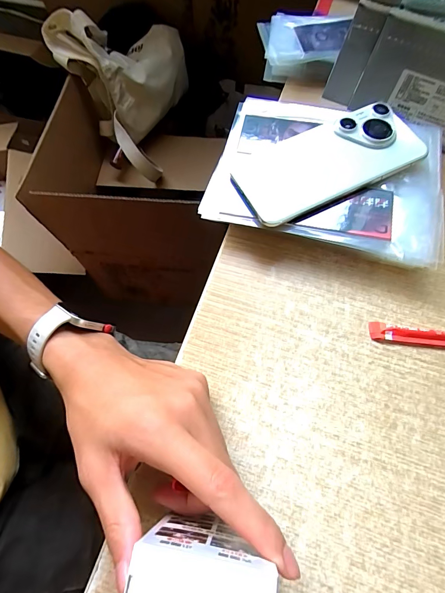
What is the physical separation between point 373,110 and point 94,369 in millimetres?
306

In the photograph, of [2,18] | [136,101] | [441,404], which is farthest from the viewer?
[2,18]

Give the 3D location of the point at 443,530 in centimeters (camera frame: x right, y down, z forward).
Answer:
(13.5, 14.3, 20.4)

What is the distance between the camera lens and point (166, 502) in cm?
19.1

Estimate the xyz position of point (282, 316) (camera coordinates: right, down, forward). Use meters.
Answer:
(0.047, 0.016, 0.264)

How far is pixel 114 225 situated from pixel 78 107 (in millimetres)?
395

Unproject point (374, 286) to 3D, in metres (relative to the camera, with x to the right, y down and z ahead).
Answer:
(0.123, -0.008, 0.270)

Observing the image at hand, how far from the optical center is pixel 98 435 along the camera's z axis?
0.620ft

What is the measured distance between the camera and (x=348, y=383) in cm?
24.1

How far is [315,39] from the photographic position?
0.350 metres

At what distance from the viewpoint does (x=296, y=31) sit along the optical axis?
0.358 meters

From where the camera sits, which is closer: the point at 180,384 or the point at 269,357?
the point at 180,384

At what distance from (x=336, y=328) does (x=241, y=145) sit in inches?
7.20

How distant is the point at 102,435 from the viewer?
0.615ft

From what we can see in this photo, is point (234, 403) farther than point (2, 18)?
No

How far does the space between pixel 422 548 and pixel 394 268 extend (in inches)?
7.50

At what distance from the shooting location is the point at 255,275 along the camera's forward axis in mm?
281

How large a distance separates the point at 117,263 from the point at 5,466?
57.8cm

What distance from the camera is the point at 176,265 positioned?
0.850 meters

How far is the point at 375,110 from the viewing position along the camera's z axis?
0.288m

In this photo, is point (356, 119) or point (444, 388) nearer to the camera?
point (444, 388)

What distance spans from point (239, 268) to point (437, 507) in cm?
21.1

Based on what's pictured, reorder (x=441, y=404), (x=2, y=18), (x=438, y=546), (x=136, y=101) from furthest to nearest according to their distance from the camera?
(x=2, y=18) > (x=136, y=101) > (x=441, y=404) > (x=438, y=546)
